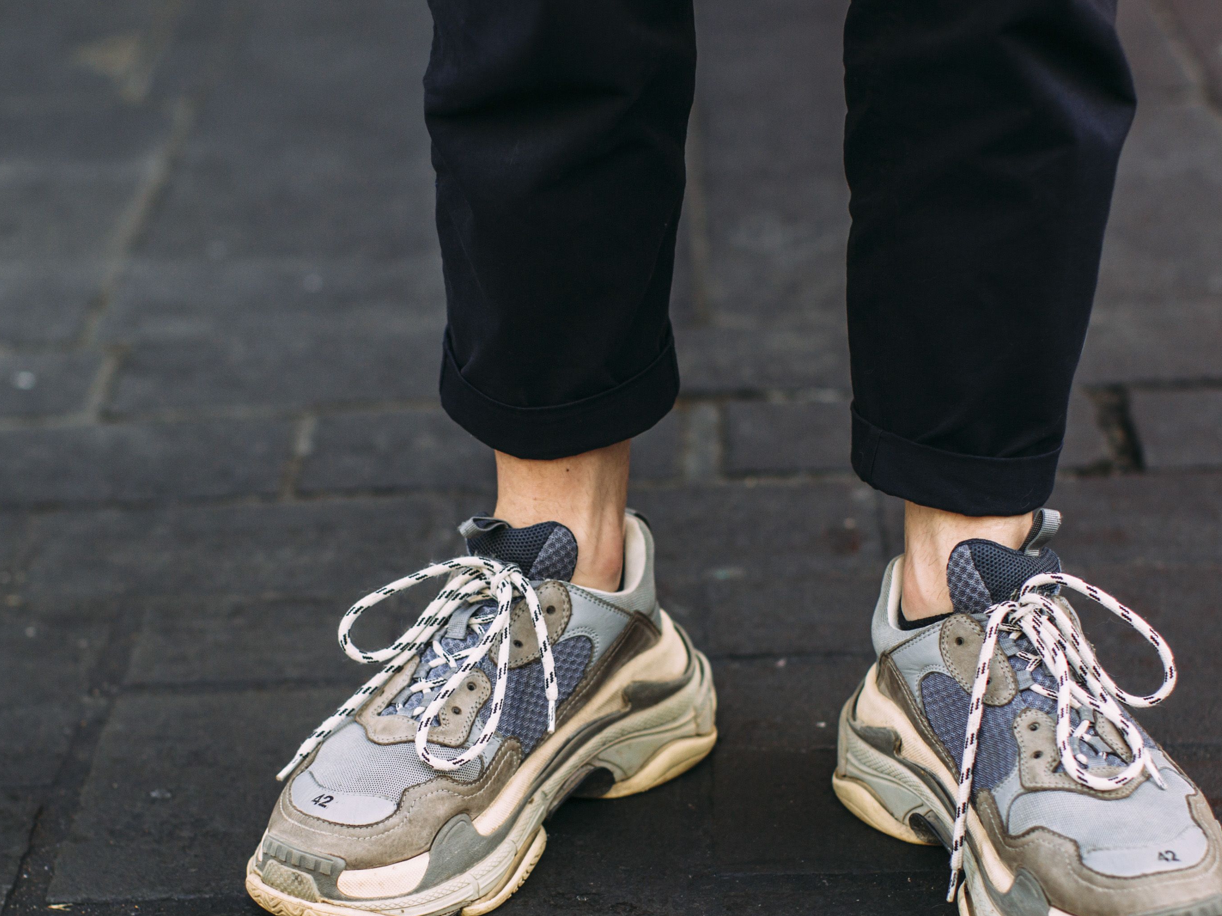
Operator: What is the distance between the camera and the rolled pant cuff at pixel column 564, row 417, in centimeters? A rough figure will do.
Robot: roughly 137 cm
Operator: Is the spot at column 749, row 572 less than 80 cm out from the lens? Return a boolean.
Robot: false
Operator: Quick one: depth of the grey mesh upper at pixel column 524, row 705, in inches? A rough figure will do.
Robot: roughly 55 in
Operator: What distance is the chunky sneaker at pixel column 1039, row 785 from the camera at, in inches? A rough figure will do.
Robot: roughly 51 in
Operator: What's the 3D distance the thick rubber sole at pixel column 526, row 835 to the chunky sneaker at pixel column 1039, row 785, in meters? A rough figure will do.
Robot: roughly 0.30 m
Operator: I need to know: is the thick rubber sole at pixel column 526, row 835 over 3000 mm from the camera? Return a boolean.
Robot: false
